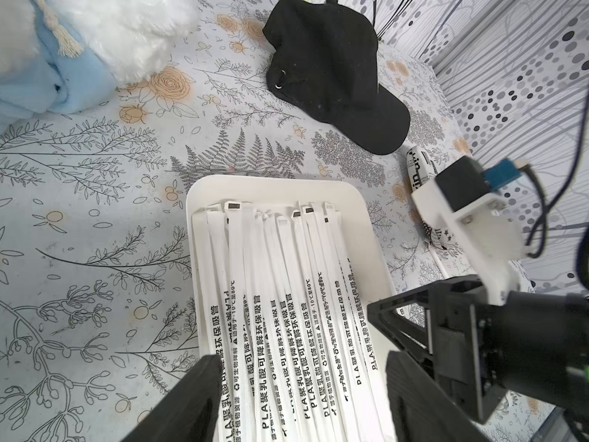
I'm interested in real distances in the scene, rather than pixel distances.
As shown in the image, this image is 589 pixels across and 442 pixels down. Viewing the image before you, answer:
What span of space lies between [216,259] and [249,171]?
0.334ft

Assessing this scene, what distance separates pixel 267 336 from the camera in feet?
0.695

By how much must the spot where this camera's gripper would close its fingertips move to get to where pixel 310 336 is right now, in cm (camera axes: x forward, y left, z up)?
(13.5, -1.3, -4.9)

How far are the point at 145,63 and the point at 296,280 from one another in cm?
21.2

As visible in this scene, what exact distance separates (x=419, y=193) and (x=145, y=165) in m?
0.233

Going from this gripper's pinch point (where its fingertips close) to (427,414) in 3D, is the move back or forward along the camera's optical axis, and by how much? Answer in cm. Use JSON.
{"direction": "back", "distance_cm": 2.8}

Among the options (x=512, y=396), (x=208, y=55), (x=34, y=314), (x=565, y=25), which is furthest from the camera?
(x=565, y=25)

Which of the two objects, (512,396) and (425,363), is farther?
(512,396)

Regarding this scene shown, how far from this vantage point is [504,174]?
15.6 centimetres

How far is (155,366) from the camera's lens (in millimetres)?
180

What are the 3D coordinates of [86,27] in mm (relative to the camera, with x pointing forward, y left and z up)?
(161, 131, 115)

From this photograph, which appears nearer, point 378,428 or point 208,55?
point 378,428

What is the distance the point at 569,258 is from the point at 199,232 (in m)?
0.689

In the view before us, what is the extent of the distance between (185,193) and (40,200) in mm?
97

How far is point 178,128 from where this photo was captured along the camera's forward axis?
0.829 feet

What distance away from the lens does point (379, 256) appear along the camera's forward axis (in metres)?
0.265

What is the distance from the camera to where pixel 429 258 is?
363mm

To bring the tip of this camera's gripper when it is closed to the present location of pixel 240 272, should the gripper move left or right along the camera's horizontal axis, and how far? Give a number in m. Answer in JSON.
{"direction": "left", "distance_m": 0.049}

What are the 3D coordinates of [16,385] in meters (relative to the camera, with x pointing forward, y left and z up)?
(0.148, 0.162, -0.090)

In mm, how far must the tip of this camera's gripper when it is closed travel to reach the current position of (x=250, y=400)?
129

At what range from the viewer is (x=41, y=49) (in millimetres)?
150

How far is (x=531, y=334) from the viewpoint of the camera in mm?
133

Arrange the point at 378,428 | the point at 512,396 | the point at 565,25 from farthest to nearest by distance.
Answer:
1. the point at 565,25
2. the point at 512,396
3. the point at 378,428

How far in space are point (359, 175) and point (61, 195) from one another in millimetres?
316

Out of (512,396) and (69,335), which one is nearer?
(69,335)

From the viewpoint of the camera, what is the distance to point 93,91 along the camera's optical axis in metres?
0.190

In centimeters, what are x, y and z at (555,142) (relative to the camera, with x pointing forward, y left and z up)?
(48.8, -52.5, 14.7)
